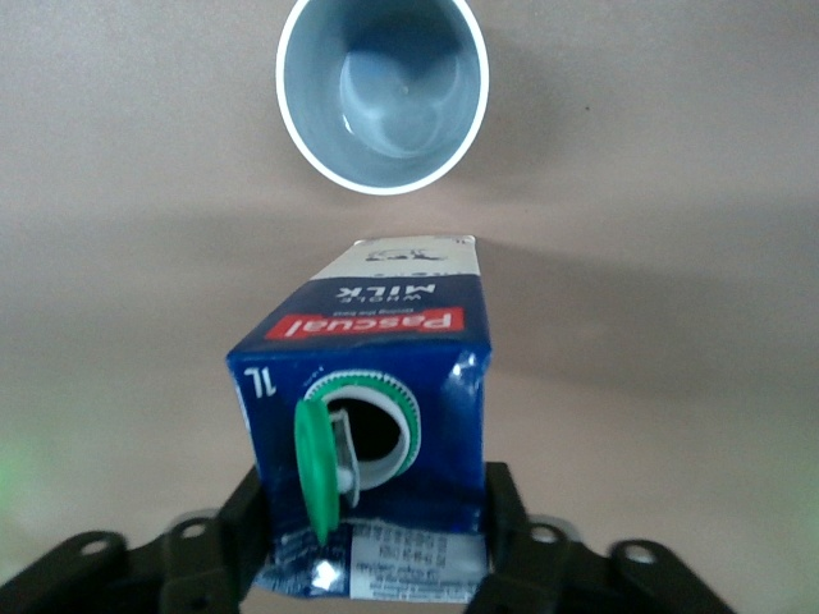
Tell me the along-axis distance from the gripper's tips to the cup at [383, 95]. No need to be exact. Approximately 13 cm.
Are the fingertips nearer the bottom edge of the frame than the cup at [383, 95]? Yes.
